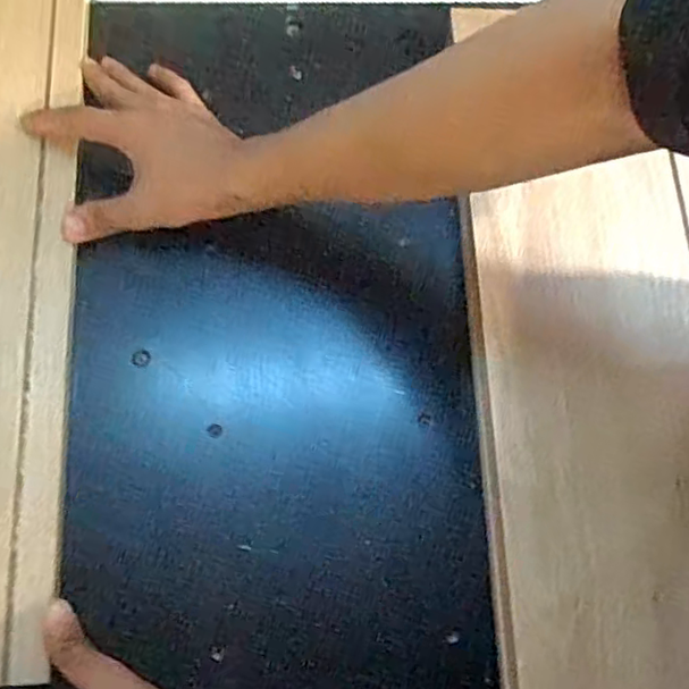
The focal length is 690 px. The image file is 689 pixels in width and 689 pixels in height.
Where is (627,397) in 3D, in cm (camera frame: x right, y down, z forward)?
(18.3, 3.7, 44.8)

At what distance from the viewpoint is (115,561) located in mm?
412

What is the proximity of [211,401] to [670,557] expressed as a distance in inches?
12.41

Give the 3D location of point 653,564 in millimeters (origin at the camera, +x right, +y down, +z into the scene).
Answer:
(186, 133, 398)

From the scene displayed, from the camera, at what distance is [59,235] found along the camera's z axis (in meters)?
0.50

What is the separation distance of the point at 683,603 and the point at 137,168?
0.46 meters

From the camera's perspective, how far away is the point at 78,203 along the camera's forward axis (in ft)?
1.68

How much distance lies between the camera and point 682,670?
371mm

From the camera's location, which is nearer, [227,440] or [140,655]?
[140,655]

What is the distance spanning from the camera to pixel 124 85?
0.56 metres

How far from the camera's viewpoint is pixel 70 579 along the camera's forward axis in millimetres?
397

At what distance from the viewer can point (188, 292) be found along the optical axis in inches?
20.12

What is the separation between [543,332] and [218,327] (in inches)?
8.91

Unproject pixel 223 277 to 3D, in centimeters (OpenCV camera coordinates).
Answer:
(-8.8, -4.4, 51.8)

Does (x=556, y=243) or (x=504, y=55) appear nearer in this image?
(x=504, y=55)

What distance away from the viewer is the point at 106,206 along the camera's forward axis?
1.681 ft

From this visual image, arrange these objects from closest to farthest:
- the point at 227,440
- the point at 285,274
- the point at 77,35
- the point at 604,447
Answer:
the point at 604,447
the point at 227,440
the point at 285,274
the point at 77,35

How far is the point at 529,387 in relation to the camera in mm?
449

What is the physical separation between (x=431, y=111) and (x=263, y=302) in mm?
185

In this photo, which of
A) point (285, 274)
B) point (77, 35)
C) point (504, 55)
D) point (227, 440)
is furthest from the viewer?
point (77, 35)

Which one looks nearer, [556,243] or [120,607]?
[120,607]

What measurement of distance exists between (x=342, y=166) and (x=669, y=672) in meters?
0.35

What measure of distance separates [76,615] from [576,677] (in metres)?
0.29
